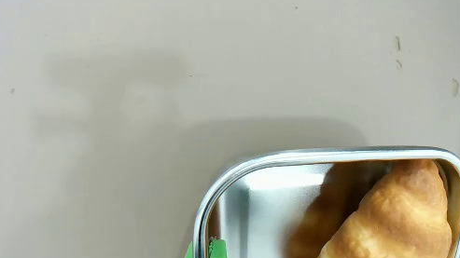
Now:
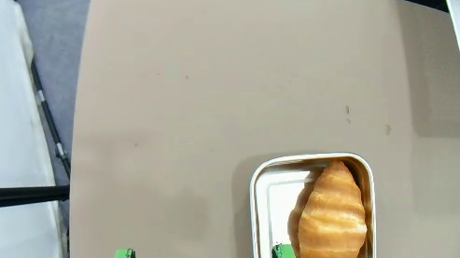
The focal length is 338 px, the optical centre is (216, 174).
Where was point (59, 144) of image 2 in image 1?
hidden
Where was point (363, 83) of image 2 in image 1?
[423, 3]
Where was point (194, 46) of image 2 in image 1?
out of view
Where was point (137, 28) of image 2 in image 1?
out of view
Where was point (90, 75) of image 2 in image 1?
out of view
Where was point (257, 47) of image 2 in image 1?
out of view
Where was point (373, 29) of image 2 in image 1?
out of view
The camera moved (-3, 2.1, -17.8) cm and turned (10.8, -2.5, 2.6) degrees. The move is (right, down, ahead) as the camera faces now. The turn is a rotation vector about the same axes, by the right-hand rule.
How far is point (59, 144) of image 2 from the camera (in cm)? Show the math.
Match in image 1: hidden, so can't triangulate
Depth ≈ 128.3 cm
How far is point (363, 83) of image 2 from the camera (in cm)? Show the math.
Match in image 1: (423, 3)
Lens distortion: too large to triangulate
Depth ≈ 37.5 cm
